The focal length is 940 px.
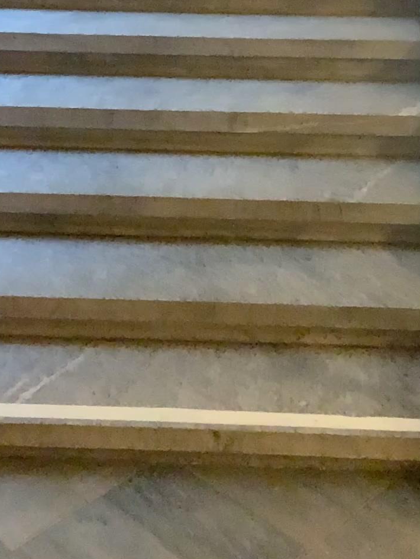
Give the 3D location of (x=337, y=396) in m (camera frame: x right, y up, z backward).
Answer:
(0.31, -0.28, -2.30)

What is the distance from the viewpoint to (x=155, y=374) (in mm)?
2397

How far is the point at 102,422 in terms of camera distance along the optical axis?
225 cm

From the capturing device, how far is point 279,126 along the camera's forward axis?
114 inches

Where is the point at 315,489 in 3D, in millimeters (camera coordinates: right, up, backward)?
(244, -482, -2222)

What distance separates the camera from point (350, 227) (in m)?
2.64

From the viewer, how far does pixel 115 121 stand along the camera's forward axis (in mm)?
2928

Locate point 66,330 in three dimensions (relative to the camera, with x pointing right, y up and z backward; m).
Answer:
(-0.37, -0.13, -2.51)

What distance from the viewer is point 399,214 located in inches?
103

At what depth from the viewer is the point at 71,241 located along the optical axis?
2.69 metres

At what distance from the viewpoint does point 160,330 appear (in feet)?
8.19

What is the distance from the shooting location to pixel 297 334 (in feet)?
8.15

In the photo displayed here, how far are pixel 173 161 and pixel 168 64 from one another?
48cm
